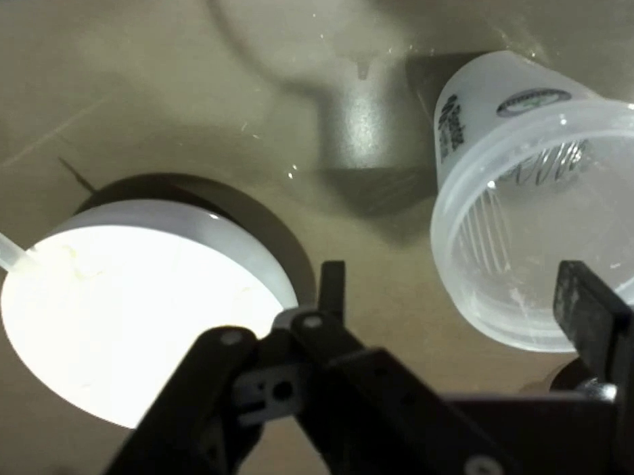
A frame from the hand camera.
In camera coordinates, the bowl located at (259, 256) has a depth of twenty-eight centimetres.
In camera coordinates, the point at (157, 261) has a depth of twenty-six centimetres.
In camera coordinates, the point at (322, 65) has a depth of twenty-six centimetres.
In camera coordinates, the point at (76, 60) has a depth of twenty-seven centimetres.
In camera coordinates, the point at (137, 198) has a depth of thirty-two centimetres.
